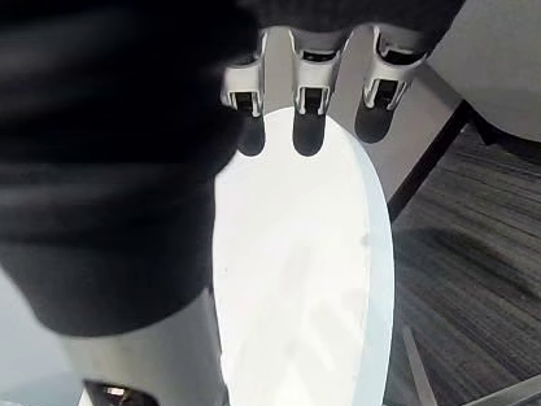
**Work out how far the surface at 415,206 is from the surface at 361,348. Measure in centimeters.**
99.0 cm

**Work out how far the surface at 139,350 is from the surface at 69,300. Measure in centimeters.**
1.4 cm

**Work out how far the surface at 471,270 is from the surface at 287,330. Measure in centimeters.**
73.7 cm

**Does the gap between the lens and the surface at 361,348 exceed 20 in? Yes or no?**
no

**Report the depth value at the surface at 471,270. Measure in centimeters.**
85.4 cm

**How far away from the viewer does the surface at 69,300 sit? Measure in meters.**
0.056 m

